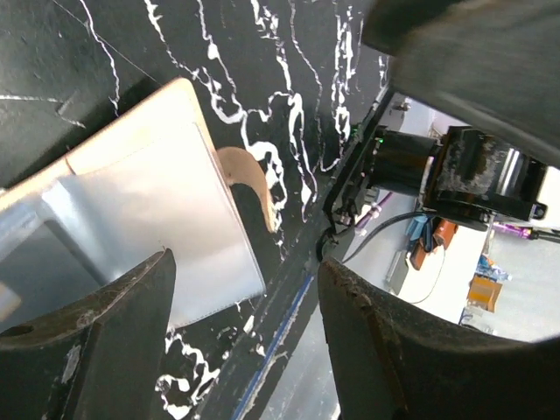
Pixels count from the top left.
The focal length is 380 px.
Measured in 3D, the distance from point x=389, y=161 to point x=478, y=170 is 3 inches.
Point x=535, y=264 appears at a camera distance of 92 inches.
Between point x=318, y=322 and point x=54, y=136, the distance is 15 inches.
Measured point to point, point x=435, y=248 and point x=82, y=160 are 32 inches apart.
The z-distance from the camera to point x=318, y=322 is 17 inches.
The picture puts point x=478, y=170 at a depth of 13 inches.
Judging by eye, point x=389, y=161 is 15 inches from the camera.
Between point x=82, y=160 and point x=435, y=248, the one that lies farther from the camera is point x=435, y=248.
